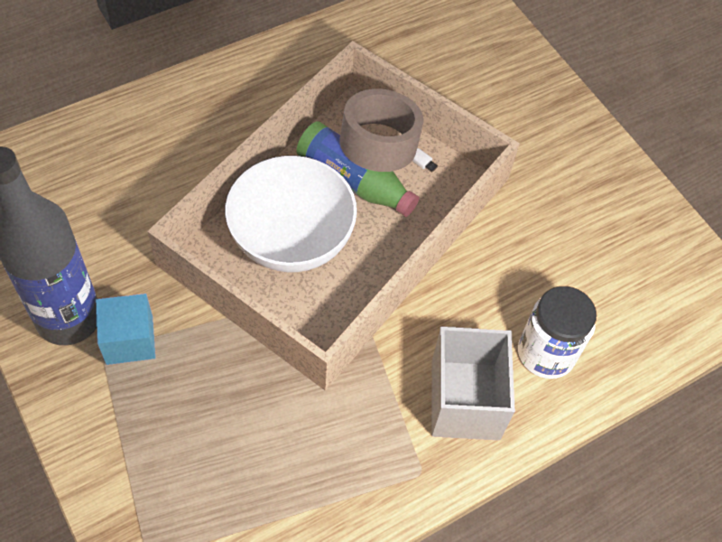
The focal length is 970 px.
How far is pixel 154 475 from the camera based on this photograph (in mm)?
1039

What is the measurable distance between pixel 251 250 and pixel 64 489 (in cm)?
33.9

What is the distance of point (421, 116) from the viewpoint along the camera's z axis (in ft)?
3.893

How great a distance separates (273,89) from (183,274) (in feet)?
1.062

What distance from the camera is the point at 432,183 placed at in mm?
1247

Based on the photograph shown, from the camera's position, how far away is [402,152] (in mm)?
1170

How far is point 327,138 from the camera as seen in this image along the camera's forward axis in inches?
47.63

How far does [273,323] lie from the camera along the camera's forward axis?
105.3 centimetres

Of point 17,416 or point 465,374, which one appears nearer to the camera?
point 465,374

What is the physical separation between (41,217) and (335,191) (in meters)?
0.376

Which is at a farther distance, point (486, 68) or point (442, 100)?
point (486, 68)

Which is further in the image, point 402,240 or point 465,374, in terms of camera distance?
point 402,240

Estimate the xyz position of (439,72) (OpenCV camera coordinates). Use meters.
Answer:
(0.109, -0.274, 1.348)

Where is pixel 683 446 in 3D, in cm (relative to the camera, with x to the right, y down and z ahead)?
(66.2, 36.0, 199.8)

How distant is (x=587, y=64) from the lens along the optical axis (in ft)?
8.247

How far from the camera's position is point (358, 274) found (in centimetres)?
117.4

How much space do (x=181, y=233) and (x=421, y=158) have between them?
0.323m

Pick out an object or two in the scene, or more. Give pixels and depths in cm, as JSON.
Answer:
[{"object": "bottle", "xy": [43, 259], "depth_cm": 95.5}, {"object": "plug", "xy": [424, 161], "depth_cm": 125.2}, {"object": "block", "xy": [125, 329], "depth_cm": 106.3}]
